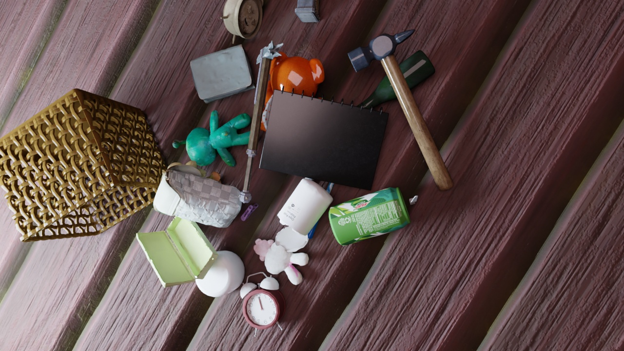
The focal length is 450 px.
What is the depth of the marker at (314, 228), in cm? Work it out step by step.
Opposite edges: (331, 182), (309, 238)
Real span parallel to the image plane ≈ 12.7 cm
Apparent span = √((331 − 309)² + (238 − 182)²) = 60 px
Distance from the camera = focal length × real span / apparent span = 450 × 12.7 / 60 = 95.2 cm
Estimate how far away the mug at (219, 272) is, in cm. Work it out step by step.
Opposite edges: (236, 254), (206, 295)
Real span parallel to the image plane ≈ 11.0 cm
Apparent span = √((236 − 206)² + (295 − 254)²) = 51 px
Distance from the camera = focal length × real span / apparent span = 450 × 11.0 / 51 = 97.1 cm
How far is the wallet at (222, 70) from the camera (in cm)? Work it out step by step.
Opposite edges: (194, 85), (250, 68)
Real span parallel to the image plane ≈ 13.0 cm
Apparent span = √((250 − 194)² + (85 − 68)²) = 59 px
Distance from the camera = focal length × real span / apparent span = 450 × 13.0 / 59 = 99.2 cm
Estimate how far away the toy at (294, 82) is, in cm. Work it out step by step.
Opposite edges: (279, 52), (266, 129)
Real span parallel to the image plane ≈ 16.4 cm
Apparent span = √((279 − 266)² + (129 − 52)²) = 78 px
Distance from the camera = focal length × real span / apparent span = 450 × 16.4 / 78 = 94.6 cm
